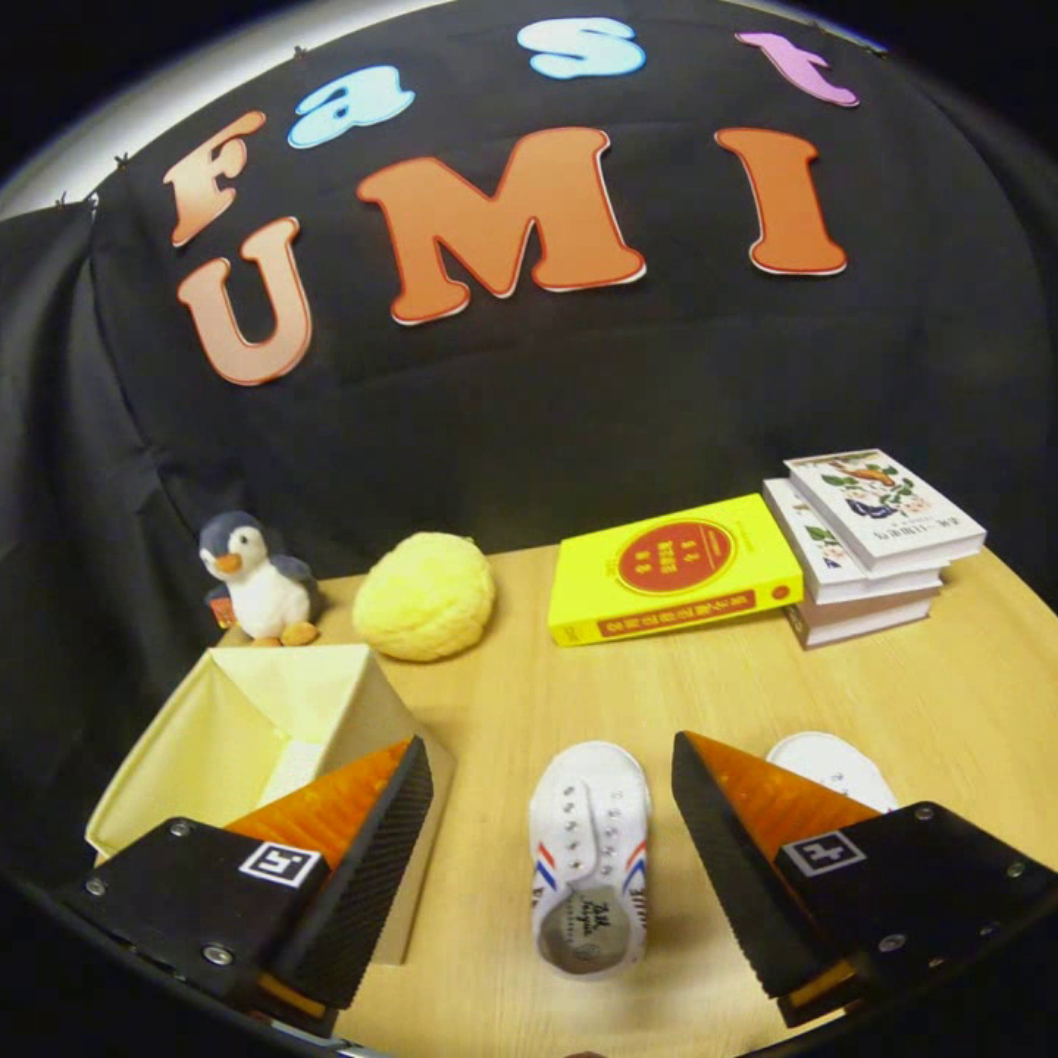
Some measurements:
Turning the camera which way, left or right, would fail to move the small penguin toy at column 265, row 597 toward the centre of the frame? Answer: right
In this frame rotated by 180 degrees, is the yellow bun-shaped soft toy at column 428, row 592 to the right or left of the small penguin toy at column 265, row 597? Answer: left
